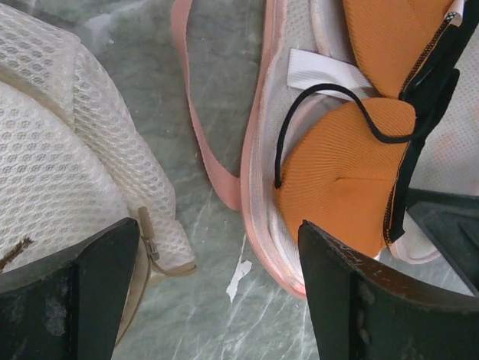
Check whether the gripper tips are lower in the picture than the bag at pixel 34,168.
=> Yes.
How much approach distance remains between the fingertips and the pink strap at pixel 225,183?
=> 53 mm.
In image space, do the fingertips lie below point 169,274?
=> No.
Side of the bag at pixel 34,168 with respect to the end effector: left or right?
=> Left.
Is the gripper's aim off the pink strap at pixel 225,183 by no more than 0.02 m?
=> No.
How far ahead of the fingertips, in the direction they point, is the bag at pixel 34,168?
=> 9 mm.
